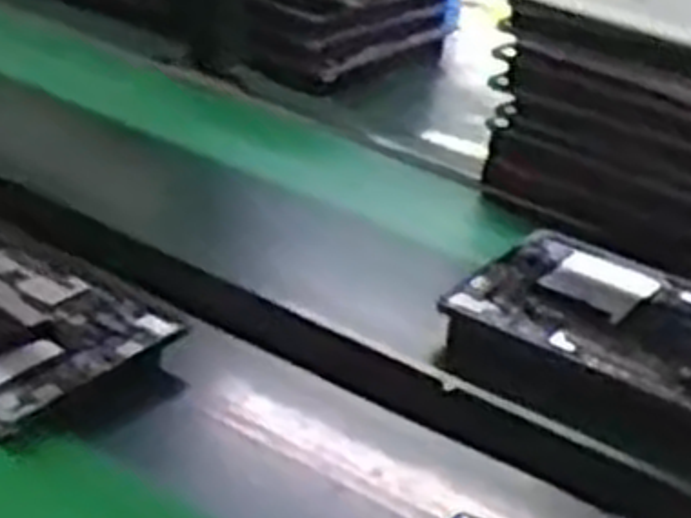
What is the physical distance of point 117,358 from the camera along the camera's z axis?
936mm

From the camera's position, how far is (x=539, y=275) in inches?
42.78

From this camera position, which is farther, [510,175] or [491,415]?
[510,175]

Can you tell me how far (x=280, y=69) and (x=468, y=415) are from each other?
602 millimetres

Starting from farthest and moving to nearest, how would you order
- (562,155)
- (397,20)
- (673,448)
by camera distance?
1. (397,20)
2. (562,155)
3. (673,448)

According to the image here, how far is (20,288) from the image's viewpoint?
1008 millimetres

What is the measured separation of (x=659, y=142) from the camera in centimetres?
115.4

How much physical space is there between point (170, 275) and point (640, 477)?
0.39m

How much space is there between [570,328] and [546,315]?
2.0 centimetres

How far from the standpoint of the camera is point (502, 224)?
1235mm

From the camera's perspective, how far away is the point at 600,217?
1.18 meters

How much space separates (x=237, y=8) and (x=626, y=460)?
2.323 feet

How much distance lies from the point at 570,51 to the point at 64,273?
18.37 inches

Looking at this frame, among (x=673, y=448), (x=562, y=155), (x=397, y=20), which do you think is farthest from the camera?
(x=397, y=20)

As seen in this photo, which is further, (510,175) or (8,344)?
(510,175)

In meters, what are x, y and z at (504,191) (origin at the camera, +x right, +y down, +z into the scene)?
(0.143, -0.061, 1.231)

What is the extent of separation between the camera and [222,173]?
1.40m

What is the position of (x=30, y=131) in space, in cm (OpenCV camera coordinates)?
(-33.5, -13.6, 145.5)

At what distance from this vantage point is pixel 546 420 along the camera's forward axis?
0.95 metres

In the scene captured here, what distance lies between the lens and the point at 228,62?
1444 millimetres

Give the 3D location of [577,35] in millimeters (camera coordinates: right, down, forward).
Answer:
(198, -191, 1155)

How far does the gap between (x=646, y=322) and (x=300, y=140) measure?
1.670 ft

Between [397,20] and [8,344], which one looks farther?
[397,20]
